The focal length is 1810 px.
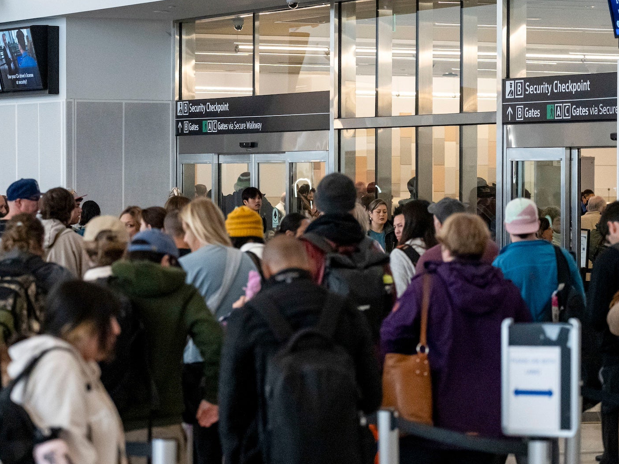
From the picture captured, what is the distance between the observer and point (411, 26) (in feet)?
78.5

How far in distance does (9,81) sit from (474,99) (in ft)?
30.7

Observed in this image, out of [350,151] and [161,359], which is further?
[350,151]

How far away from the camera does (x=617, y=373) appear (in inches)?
376

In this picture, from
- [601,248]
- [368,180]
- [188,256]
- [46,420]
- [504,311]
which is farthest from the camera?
[368,180]

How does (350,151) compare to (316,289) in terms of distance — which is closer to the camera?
(316,289)

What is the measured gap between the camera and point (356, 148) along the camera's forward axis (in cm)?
2486

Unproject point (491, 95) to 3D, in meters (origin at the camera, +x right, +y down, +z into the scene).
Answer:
(2.24, -1.68, 22.28)

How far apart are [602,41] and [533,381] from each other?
14067mm

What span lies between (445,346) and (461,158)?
52.3 ft

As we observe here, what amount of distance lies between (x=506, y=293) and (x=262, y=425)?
4.43ft

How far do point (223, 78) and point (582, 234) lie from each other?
9.97 m

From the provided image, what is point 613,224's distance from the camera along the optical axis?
9732 millimetres

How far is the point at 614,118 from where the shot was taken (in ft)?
62.7

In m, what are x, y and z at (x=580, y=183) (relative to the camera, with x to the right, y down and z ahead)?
(3.05, -0.54, 20.31)

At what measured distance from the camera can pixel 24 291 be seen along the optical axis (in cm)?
810

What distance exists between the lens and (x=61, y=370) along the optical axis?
5.12m

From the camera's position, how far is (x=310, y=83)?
2605 centimetres

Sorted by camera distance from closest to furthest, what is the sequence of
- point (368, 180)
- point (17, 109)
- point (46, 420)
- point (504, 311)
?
1. point (46, 420)
2. point (504, 311)
3. point (368, 180)
4. point (17, 109)

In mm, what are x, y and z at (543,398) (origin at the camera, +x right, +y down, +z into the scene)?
(862, 615, 6667)

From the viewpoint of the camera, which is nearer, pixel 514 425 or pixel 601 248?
pixel 514 425

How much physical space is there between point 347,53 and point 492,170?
12.7 feet

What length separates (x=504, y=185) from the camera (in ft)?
70.7
